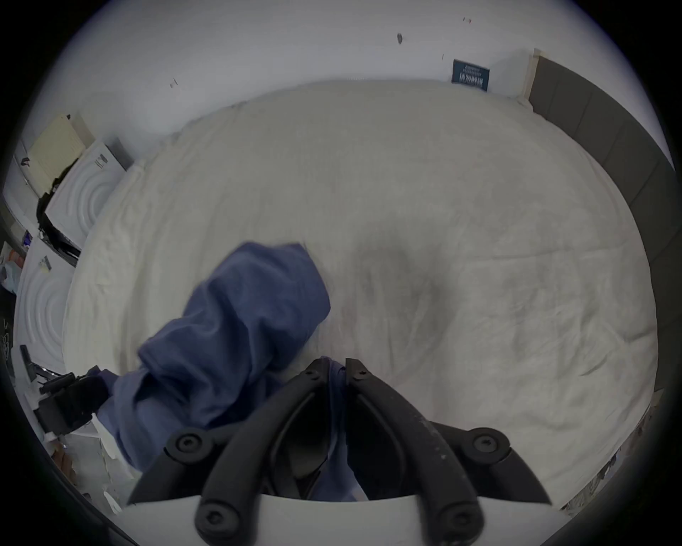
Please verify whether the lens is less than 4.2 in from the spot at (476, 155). no
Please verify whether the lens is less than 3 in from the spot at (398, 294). no
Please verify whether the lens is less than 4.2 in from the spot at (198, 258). no
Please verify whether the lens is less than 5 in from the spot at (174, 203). no
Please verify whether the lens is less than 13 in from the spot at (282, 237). yes
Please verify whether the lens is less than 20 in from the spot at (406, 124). yes
